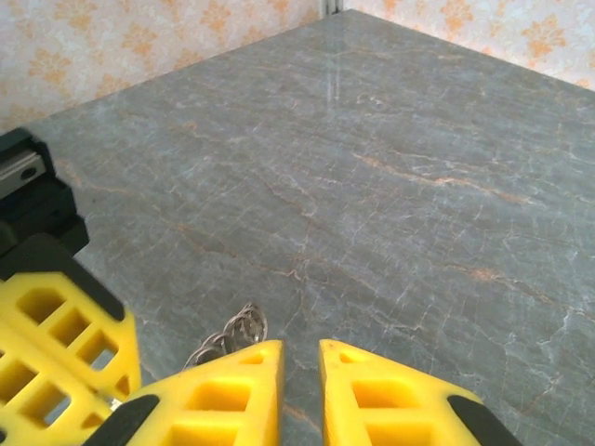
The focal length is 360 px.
depth difference (point (287, 360) farther than point (14, 255)) = 144 mm
depth difference (point (150, 111) farther than point (497, 245)) = 197 mm
depth difference (point (96, 192) farther than point (482, 344)) = 142 mm
point (280, 210) depth = 355 mm
